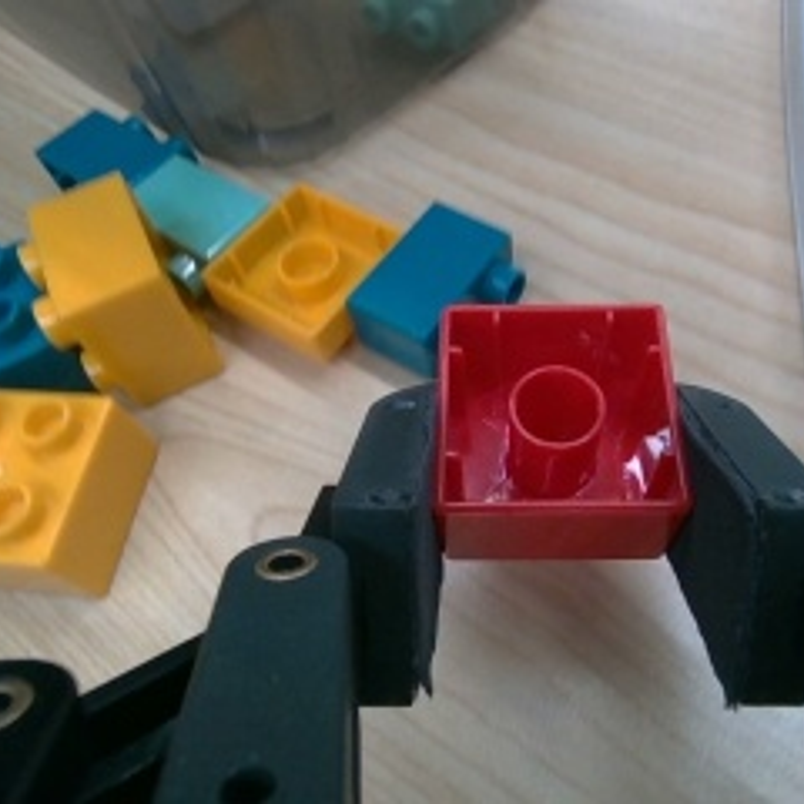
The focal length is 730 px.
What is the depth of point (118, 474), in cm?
13.2
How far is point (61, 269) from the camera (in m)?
0.13
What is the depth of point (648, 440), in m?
0.09
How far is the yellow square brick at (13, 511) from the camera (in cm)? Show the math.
Physical span: about 3.3 cm
Endpoints: (6, 583), (25, 393)
Apparent span = sqrt((25 - 6)^2 + (583 - 393)^2) = 191 px
Distance from the camera = focal length * physical span / apparent span = 730 * 3.3 / 191 = 12.6 cm
